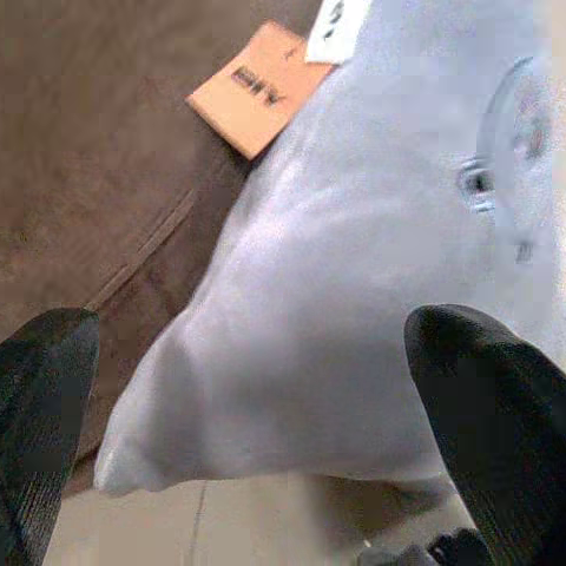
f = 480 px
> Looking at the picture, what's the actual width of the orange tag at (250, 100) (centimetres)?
4.8 centimetres
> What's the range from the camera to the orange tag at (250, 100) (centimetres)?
18.9 centimetres
